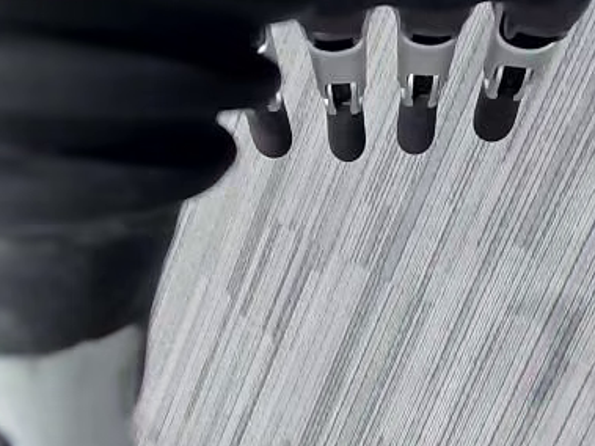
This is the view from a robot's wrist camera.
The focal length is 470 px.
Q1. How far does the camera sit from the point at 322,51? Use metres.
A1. ~0.137 metres

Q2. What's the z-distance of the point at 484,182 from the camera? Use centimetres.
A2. ~61.5 centimetres

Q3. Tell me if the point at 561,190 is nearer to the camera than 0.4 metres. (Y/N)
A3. N

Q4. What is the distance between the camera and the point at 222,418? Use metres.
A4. ~0.842 metres

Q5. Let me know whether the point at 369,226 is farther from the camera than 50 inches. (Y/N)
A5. N

